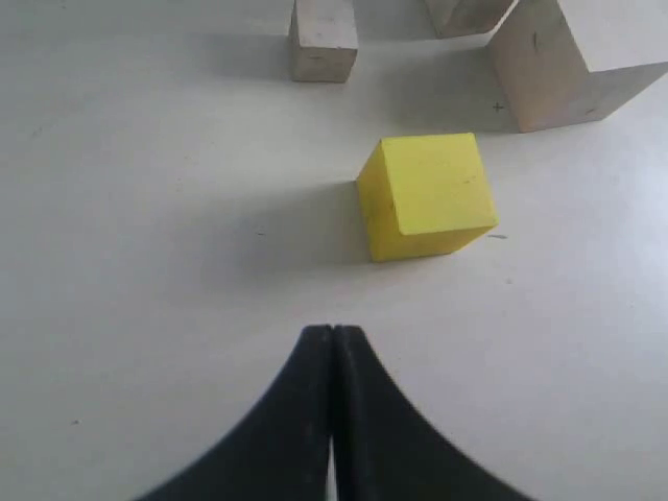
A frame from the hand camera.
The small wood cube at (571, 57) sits 32.7cm from the camera.
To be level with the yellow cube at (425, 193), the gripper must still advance 17.6cm.
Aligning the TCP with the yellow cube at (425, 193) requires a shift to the right.
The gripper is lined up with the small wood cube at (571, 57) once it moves 14.9cm to the right and 5.7cm up.
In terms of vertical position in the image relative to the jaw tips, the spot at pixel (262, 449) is further down.
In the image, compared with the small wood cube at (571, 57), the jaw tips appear lower.
